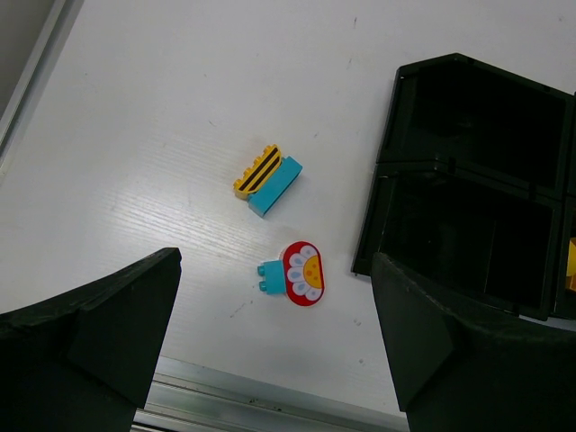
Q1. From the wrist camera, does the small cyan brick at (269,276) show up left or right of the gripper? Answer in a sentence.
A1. To reach the small cyan brick at (269,276), the hand has to go left.

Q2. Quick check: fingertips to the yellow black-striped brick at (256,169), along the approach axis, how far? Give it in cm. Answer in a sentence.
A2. The approach depth from the fingertips to the yellow black-striped brick at (256,169) is about 18.2 centimeters.

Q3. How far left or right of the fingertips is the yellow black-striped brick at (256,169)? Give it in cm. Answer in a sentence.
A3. To line the gripper up with the yellow black-striped brick at (256,169), it needs to move 2.7 centimeters to the left.

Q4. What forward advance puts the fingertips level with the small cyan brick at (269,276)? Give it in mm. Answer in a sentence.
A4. For the fingertips to be even with the small cyan brick at (269,276), the arm must advance 92 millimeters.

